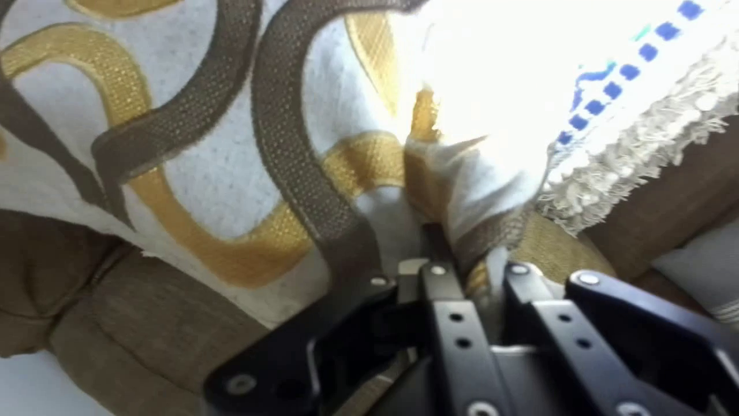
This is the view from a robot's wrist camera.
The depth of the white pillow at x=217, y=187 is six inches.
Looking through the camera, pixel x=685, y=68 is about fifteen inches away.
The white pillow at x=217, y=187 and pixel x=105, y=318 are eleven inches apart.
A string stretched from pixel x=455, y=337 to pixel x=212, y=140 would measure four inches.
By my estimate, pixel x=702, y=328 is four inches from the camera.
